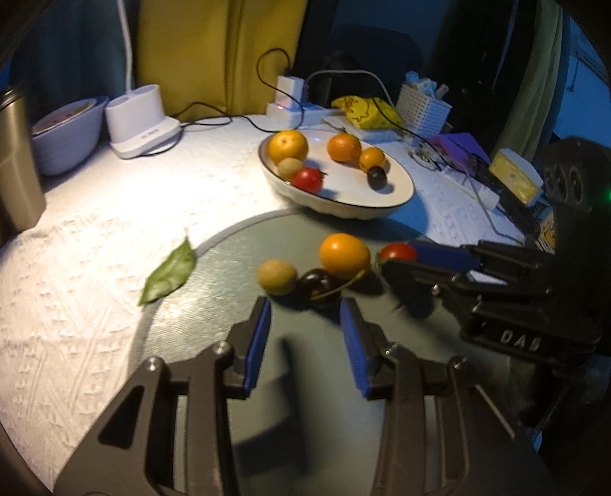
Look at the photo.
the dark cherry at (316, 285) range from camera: 14.1 cm.
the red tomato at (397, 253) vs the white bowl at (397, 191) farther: The white bowl.
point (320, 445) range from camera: 9.5 cm.
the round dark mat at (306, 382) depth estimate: 12.0 cm.
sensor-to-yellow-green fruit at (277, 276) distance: 14.1 cm.
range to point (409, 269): 12.9 cm.
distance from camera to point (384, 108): 37.5 cm.
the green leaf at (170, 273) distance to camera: 14.6 cm.
